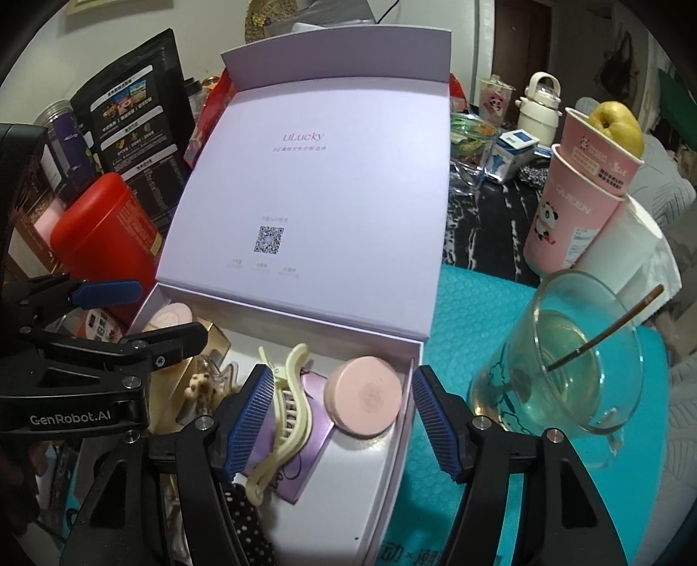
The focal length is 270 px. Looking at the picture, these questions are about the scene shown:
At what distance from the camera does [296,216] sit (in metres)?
0.170

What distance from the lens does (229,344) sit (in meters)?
0.213

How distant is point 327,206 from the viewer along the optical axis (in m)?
0.167

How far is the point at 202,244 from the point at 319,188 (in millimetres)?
98

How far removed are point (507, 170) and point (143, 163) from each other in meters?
0.477

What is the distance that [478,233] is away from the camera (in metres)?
0.282

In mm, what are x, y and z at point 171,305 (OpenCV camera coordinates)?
(-138, 7, 184)

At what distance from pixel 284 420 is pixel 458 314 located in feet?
0.517

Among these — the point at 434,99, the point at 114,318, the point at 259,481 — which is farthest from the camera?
the point at 114,318

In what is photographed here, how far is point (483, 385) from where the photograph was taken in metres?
0.145

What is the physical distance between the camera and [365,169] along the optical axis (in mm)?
166

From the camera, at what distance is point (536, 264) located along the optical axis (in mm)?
233

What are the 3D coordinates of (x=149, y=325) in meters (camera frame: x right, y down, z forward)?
(-0.154, 0.022, 0.172)

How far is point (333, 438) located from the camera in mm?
166

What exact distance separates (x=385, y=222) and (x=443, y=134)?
3.42 inches

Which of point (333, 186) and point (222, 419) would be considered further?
point (333, 186)

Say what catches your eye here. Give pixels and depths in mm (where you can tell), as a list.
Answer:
- purple card (304,456): 147 mm
- open lilac box (392,474)
- teal mat (479,296): 213 mm
- pink round compact (366,396): 152 mm
- raised lid (314,196): 170 mm

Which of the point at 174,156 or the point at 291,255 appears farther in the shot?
the point at 174,156
